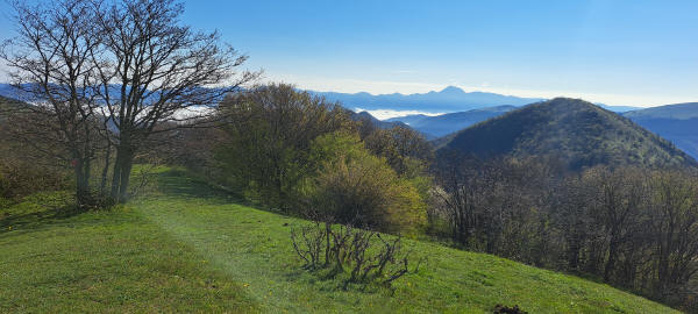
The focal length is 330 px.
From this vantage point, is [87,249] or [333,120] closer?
[87,249]

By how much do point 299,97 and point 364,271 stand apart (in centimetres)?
3184

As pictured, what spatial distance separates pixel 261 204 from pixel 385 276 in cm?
2838

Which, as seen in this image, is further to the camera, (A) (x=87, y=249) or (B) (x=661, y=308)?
(B) (x=661, y=308)

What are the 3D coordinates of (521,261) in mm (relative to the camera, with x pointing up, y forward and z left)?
(-11449, 35969, -18996)

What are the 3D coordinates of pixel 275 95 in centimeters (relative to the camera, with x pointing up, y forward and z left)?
(753, 4031, 910)

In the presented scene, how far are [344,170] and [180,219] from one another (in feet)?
46.9

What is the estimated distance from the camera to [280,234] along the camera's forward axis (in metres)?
19.2

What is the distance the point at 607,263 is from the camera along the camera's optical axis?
3769 centimetres

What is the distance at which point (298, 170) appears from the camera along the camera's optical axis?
37.9m

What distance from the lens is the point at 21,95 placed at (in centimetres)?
2069

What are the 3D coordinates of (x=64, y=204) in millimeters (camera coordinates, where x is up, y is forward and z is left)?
(-3592, 24938, 21685)

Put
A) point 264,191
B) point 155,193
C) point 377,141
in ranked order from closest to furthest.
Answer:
point 155,193, point 264,191, point 377,141

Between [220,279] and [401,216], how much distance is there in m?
22.5

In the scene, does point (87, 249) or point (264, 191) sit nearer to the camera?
point (87, 249)

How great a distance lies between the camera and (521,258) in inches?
1426

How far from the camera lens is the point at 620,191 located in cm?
3772

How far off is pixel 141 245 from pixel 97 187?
13348mm

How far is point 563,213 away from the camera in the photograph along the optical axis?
43281 mm

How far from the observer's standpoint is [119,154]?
24172 mm

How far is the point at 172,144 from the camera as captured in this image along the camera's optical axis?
24.9 meters

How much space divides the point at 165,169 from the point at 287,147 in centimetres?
2748

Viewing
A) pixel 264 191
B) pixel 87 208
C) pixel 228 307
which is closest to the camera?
pixel 228 307
